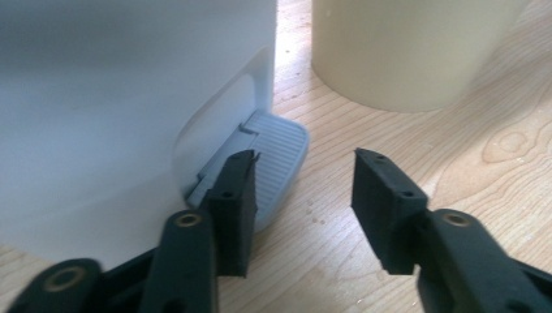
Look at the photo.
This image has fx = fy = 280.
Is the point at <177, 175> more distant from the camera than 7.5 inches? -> No
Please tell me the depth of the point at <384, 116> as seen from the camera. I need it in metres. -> It's roughly 0.206 metres from the lens.
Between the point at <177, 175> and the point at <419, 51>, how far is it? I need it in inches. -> approx 6.0 inches
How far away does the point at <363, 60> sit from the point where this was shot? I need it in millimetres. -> It's about 186 millimetres away.
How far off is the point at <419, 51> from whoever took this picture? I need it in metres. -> Roughly 0.167 metres.
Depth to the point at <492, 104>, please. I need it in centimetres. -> Around 21.6 centimetres.
